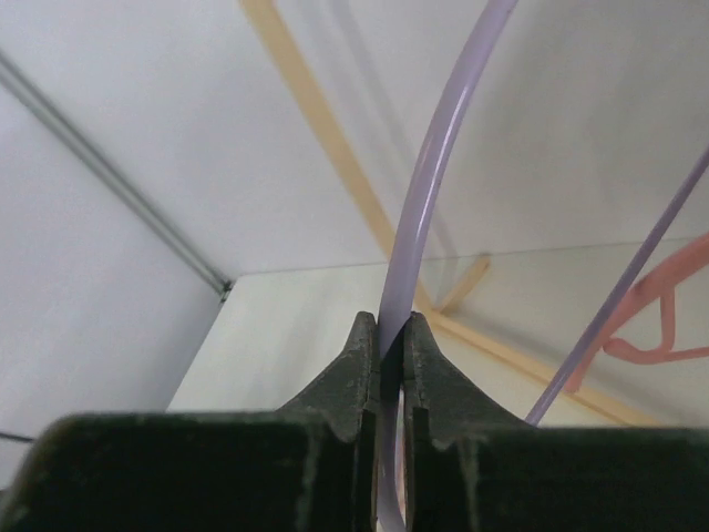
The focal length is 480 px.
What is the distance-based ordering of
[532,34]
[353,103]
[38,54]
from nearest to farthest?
[532,34], [353,103], [38,54]

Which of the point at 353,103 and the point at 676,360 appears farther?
the point at 353,103

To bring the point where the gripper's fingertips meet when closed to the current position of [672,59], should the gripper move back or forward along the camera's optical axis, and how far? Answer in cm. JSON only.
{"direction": "forward", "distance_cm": 31.4}

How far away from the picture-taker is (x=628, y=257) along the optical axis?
64.8 centimetres

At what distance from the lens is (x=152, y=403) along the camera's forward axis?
3.113 ft

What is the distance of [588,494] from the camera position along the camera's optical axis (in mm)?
29

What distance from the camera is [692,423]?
48.0cm

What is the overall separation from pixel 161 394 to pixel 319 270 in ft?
1.282

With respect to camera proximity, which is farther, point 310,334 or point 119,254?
point 119,254

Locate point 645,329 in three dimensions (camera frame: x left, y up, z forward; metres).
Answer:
(-0.369, -0.081, 0.570)

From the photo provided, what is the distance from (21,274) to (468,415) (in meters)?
0.874

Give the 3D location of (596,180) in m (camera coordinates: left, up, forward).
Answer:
(-0.320, 0.114, 0.601)

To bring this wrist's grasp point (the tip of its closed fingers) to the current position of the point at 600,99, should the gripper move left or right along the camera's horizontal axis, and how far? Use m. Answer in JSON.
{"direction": "right", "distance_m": 0.269}

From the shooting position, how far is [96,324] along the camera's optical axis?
0.869 m

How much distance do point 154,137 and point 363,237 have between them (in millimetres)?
373

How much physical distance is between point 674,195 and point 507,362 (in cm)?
30.8

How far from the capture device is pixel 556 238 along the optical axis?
70.0 centimetres

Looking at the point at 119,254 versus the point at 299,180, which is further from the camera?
the point at 119,254

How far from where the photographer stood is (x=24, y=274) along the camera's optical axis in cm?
77.7

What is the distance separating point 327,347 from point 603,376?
0.424 meters

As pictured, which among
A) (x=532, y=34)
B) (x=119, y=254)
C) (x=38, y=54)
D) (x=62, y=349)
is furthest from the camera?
(x=119, y=254)

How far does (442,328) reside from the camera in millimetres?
694

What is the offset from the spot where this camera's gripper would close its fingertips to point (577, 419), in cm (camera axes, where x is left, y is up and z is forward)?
(-25.0, -16.4, 38.9)

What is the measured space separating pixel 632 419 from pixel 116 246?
2.833 ft

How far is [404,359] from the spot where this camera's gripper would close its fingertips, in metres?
0.044

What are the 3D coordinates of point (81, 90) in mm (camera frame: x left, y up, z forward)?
(411, 266, 759)

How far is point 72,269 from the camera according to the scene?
83.8 centimetres
